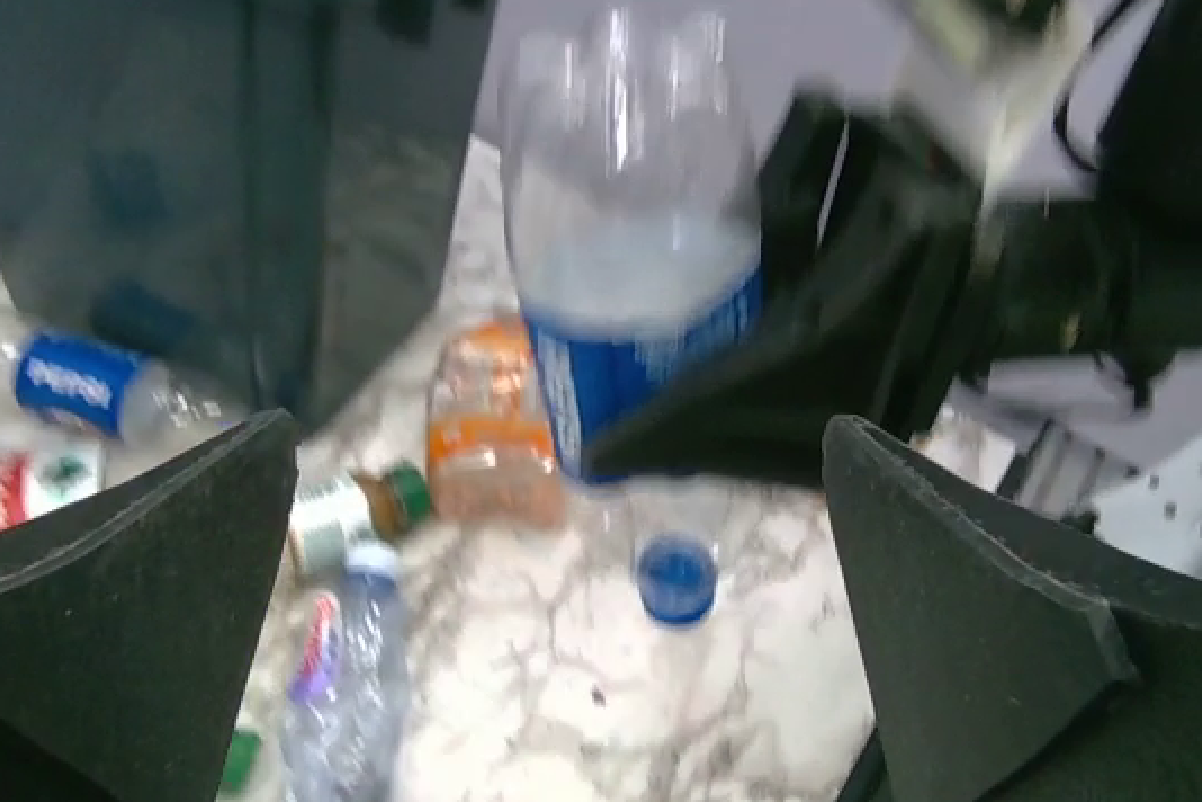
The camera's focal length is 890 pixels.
Does the blue label at (75, 379) surpass 13 cm in width? Answer yes or no. no
What depth would a depth sensor at the camera report for the bin at (199, 19)? Measure in cm. No need to be exact. 42
